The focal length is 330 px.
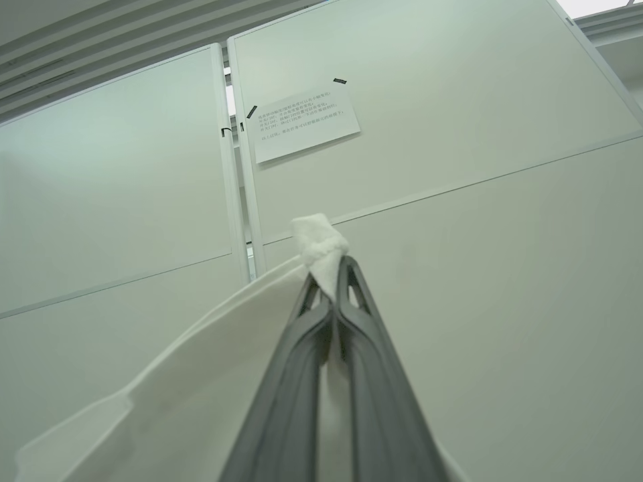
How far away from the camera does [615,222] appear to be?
0.480m

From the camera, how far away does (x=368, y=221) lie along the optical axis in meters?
0.551

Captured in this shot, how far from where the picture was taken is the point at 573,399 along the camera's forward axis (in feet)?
1.380

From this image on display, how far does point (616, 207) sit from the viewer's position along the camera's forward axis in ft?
1.593

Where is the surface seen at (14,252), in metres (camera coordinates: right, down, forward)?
(-0.628, 0.024, 0.661)

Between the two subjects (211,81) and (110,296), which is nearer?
(110,296)

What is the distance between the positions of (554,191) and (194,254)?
57.8cm

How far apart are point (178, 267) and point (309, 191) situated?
25.3 cm

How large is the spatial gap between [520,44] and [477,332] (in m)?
0.537

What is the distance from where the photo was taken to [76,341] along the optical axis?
55.9 cm

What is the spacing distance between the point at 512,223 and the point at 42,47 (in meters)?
1.564

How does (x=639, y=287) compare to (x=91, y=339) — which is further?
(x=91, y=339)

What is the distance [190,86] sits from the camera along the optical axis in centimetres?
69.1

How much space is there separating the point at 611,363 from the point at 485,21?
0.630m

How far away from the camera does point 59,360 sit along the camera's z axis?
56.6cm

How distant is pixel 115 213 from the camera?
60.9 cm

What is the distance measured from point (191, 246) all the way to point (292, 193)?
0.635 ft

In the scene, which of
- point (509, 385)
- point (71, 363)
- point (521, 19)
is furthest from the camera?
point (521, 19)

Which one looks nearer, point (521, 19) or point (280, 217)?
point (280, 217)

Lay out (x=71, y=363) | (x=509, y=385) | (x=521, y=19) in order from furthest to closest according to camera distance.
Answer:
(x=521, y=19), (x=71, y=363), (x=509, y=385)

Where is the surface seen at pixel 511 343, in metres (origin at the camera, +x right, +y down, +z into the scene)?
(0.262, 0.141, 0.448)

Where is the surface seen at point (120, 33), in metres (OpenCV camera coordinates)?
(-0.677, -0.701, 1.091)

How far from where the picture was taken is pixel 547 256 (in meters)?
0.483
